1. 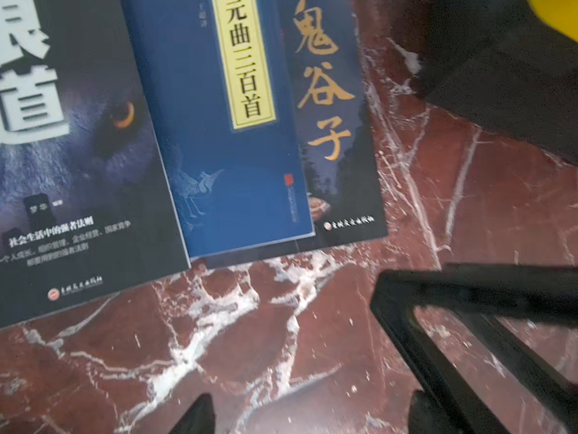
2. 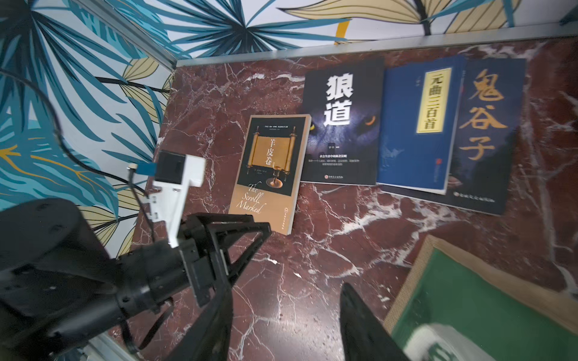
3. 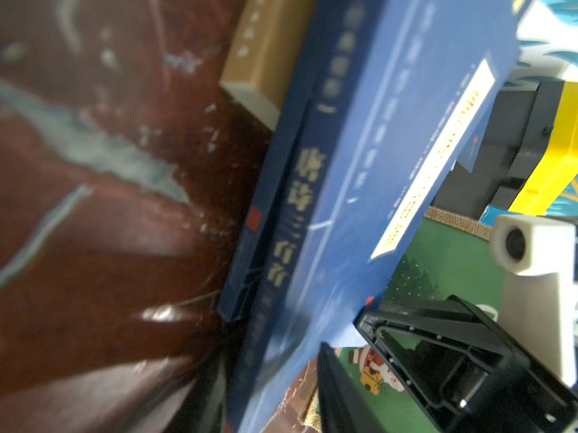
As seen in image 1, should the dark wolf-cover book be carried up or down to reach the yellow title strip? up
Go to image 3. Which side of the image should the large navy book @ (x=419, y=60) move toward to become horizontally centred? left
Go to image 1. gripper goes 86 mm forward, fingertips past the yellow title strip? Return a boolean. false
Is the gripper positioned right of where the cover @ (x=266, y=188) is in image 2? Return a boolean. true
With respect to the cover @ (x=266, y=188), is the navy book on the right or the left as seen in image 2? right
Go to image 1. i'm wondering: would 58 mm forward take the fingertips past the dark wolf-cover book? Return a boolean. false
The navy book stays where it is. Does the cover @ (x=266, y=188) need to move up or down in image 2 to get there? up
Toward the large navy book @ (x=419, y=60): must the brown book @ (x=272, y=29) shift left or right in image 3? right
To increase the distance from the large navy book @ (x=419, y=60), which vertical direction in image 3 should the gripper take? down
